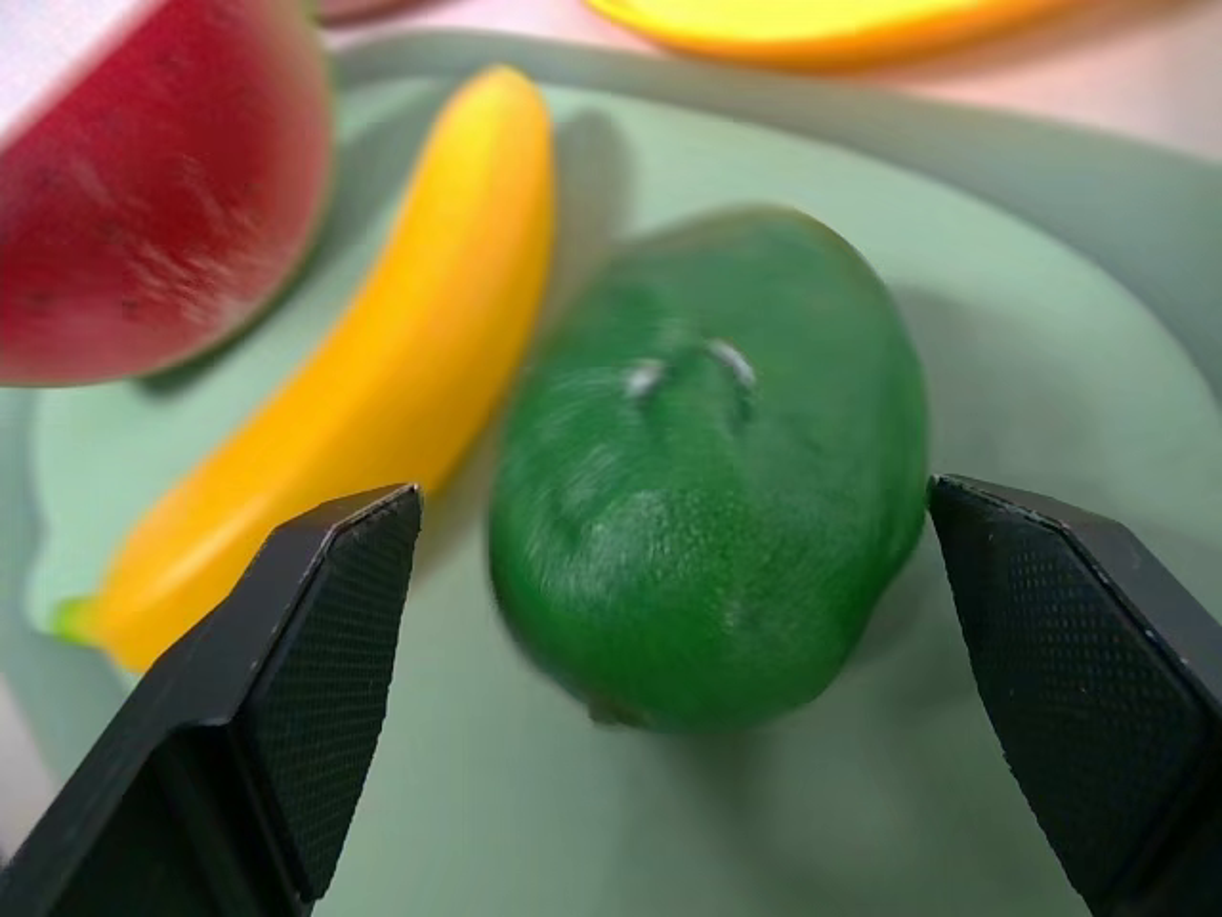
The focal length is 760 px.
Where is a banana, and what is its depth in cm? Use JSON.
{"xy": [409, 373], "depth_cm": 13.7}
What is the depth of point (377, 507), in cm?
8.9
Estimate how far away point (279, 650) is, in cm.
6.3
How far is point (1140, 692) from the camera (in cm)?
6.3
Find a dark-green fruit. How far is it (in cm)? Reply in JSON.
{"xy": [707, 520], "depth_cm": 7.8}
